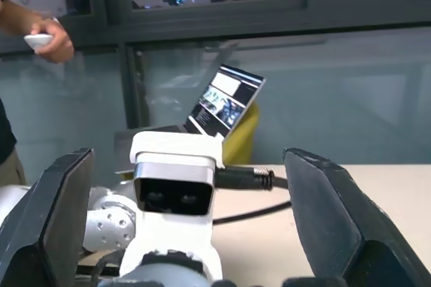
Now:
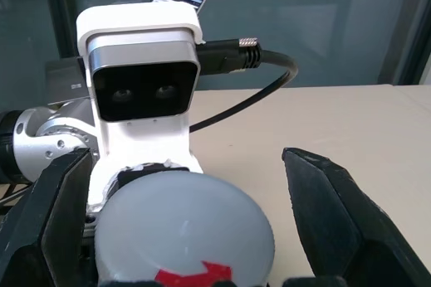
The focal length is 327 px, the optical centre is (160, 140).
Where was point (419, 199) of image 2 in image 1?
out of view
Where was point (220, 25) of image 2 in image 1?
[280, 96]
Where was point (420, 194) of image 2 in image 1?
out of view
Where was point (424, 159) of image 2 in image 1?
out of view
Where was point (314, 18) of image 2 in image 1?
[380, 88]
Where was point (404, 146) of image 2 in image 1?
out of view
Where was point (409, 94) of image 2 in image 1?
out of view
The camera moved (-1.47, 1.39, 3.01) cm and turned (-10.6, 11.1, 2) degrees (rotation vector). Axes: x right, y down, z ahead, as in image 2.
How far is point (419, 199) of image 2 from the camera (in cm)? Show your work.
In image 1: out of view, so can't triangulate
Depth by eye ≈ 40.2 cm
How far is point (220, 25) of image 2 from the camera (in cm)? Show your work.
In image 1: (280, 96)
Lens distortion: small
With the camera's turn undone = (280, 96) rotated by (10.6, -11.1, -2) degrees = (213, 33)
Disparity in y = 33 - 25 = 8 px, too small to triangulate
Depth by eye ≈ 93.9 cm
